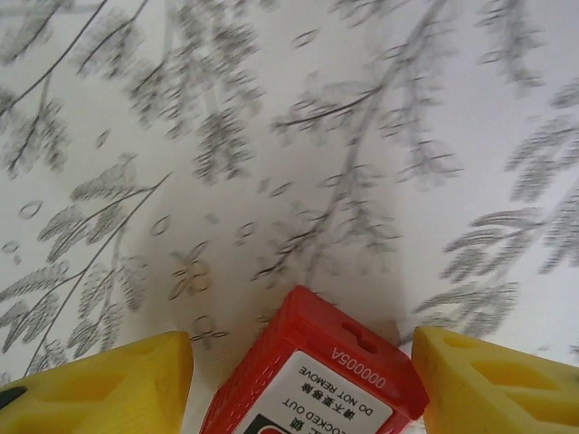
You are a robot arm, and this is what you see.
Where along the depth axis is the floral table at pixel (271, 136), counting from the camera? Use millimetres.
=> That's 90 mm.
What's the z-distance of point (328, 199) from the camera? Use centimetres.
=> About 9.2 cm from the camera.
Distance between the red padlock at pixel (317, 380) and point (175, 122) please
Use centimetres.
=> Roughly 7.2 cm in a straight line.
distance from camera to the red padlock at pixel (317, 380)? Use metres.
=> Approximately 0.081 m.
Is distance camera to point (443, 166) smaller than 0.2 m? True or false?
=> true
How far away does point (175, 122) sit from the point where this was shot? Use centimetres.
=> Roughly 9.1 cm from the viewpoint.
